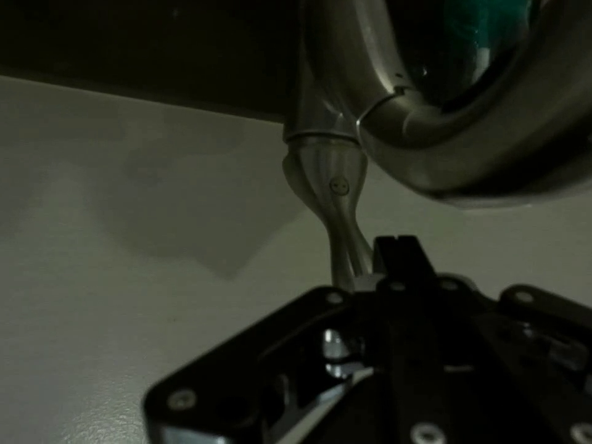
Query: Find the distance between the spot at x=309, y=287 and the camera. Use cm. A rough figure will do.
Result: 37
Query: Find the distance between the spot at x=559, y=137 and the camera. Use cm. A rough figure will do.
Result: 9
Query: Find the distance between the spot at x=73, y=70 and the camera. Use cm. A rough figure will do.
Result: 32
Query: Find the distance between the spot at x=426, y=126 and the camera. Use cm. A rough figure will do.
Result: 13
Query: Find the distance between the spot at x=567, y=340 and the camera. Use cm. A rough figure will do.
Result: 11
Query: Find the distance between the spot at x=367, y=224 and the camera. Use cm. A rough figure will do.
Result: 38
